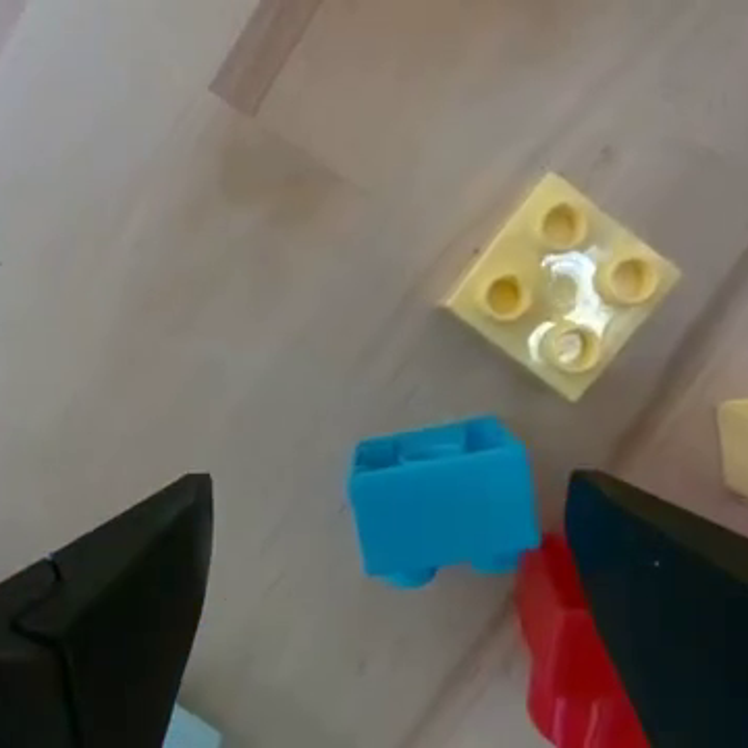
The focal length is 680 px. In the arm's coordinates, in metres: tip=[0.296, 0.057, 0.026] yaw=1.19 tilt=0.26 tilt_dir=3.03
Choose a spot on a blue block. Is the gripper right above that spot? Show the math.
Blue block: pixel (441, 499)
Where the gripper would land: (393, 481)
Offset right in the image ≈ 0.009 m
Offset up in the image ≈ -0.003 m
Image right, in the arm's axes = (cos(yaw), sin(yaw)) = (cos(1.19), sin(1.19)) = (0.372, 0.928)
Image up, in the arm's axes = (-sin(yaw), cos(yaw)) = (-0.928, 0.372)
Move = offset right · image right + offset up · image up = 0.009 · (0.372, 0.928) + (-0.003) · (-0.928, 0.372) = (0.006, 0.007) m
Goal = tip + move = (0.296, 0.057) + (0.006, 0.007) = (0.302, 0.064) m
Distance to move = √(0.006² + 0.007²) = 0.009 m
Lined up (within 0.02 m)? 0.009 < 0.02, so yes
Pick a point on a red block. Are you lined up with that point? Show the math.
Red block: pixel (557, 622)
Where the gripper would land: (393, 481)
Offset right in the image ≈ 0.030 m
Offset up in the image ≈ -0.027 m
Image right, in the arm's axes = (cos(yaw), sin(yaw)) = (cos(1.19), sin(1.19)) = (0.372, 0.928)
Image up, in the arm's axes = (-sin(yaw), cos(yaw)) = (-0.928, 0.372)
Move = offset right · image right + offset up · image up = 0.030 · (0.372, 0.928) + (-0.027) · (-0.928, 0.372) = (0.036, 0.018) m
Goal = tip + move = (0.296, 0.057) + (0.036, 0.018) = (0.332, 0.075) m
Distance to move = √(0.036² + 0.018²) = 0.040 m
Lined up (within 0.02 m)? 0.040 ≥ 0.02, so no
